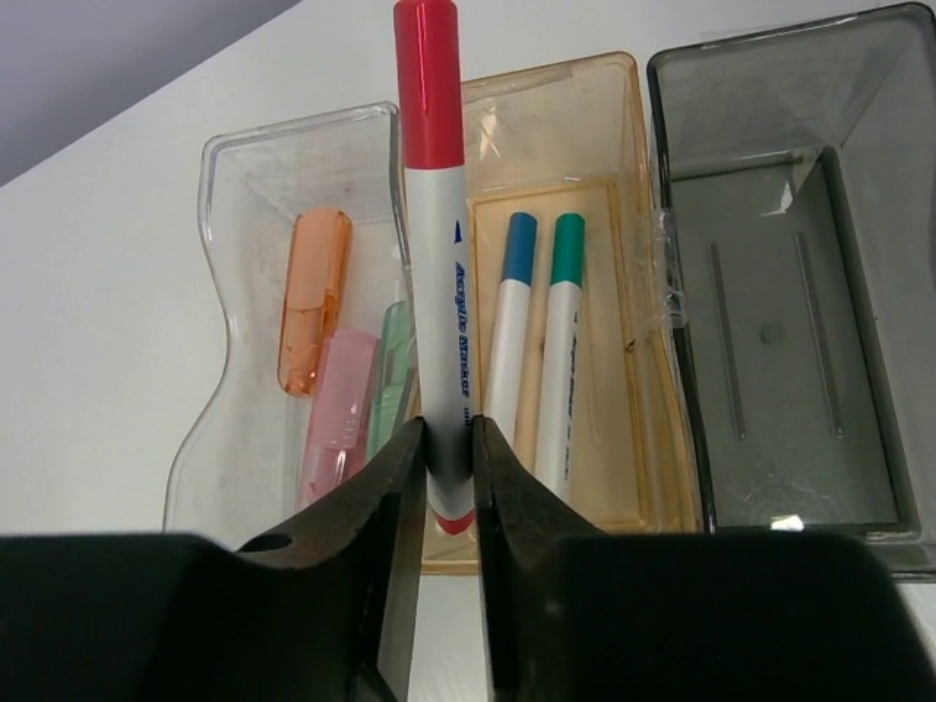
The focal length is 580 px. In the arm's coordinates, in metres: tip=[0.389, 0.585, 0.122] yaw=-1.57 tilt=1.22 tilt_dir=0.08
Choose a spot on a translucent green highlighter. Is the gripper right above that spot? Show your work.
Translucent green highlighter: pixel (395, 380)
Spot straight below the gripper: (450, 429)
Error right in the picture: about -0.038 m
Error up in the picture: about 0.033 m
Picture right, in the arm's axes = (cos(yaw), sin(yaw)) = (cos(-1.57), sin(-1.57)) = (0.001, -1.000)
Picture up, in the arm's axes = (-sin(yaw), cos(yaw)) = (1.000, 0.001)
Move = error right * picture right + error up * picture up = -0.038 * (0.001, -1.000) + 0.033 * (1.000, 0.001) = (0.033, 0.038) m
New position = tip + move = (0.389, 0.585) + (0.033, 0.038) = (0.422, 0.623) m
Distance to move = sqrt(0.033^2 + 0.038^2) = 0.050 m
Lined up (within 0.02 m)? 0.050 >= 0.02, so no
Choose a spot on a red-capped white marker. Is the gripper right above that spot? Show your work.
Red-capped white marker: pixel (440, 288)
Spot straight below the gripper: (450, 429)
Error right in the picture: about 0.006 m
Error up in the picture: about 0.023 m
Picture right, in the arm's axes = (cos(yaw), sin(yaw)) = (cos(-1.57), sin(-1.57)) = (0.001, -1.000)
Picture up, in the arm's axes = (-sin(yaw), cos(yaw)) = (1.000, 0.001)
Move = error right * picture right + error up * picture up = 0.006 * (0.001, -1.000) + 0.023 * (1.000, 0.001) = (0.023, -0.006) m
New position = tip + move = (0.389, 0.585) + (0.023, -0.006) = (0.412, 0.579) m
Distance to move = sqrt(0.023^2 + (-0.006)^2) = 0.024 m
Lined up (within 0.02 m)? 0.024 >= 0.02, so no
